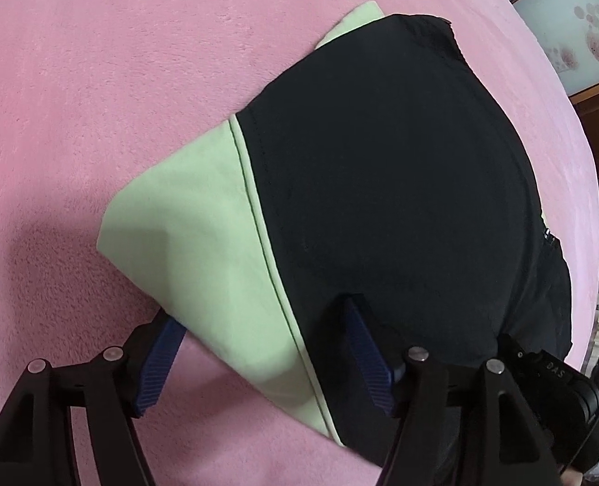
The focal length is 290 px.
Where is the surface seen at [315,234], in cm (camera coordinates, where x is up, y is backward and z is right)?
(0.4, -12.6, 0.7)

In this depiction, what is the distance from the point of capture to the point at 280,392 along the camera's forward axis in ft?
0.371

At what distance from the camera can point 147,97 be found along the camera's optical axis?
0.111 m

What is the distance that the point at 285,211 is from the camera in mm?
123

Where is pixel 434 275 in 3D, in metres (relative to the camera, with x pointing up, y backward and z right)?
(-0.018, -0.144, 0.074)

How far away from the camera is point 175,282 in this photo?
10.3 centimetres

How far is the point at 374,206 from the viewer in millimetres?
137

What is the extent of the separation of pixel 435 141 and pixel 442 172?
0.068 feet

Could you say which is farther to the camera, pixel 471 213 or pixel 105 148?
pixel 471 213

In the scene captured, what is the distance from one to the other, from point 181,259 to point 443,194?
0.145 metres

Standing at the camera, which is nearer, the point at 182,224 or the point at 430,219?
the point at 182,224

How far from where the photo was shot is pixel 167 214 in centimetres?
10.5

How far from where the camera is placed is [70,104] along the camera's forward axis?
0.315 ft

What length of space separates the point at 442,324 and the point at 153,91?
19.6 cm

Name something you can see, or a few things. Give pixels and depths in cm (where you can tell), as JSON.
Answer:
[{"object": "pink bed", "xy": [66, 65]}, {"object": "black garment", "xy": [391, 185], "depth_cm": 14.1}]

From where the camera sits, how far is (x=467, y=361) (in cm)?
14.3

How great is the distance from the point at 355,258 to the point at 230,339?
66 millimetres
